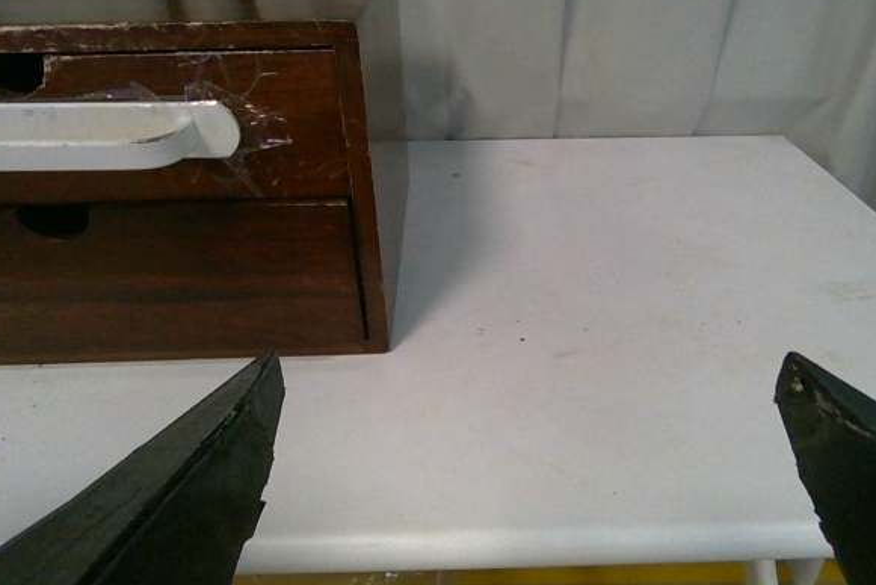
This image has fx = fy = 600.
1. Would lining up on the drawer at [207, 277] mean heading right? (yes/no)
No
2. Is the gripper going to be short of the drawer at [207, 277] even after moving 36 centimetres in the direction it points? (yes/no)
No
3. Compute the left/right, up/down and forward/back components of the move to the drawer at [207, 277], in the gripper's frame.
16.2 centimetres left, 13.1 centimetres down and 21.5 centimetres forward
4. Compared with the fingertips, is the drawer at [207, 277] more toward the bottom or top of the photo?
Top
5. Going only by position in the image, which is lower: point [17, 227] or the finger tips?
The finger tips
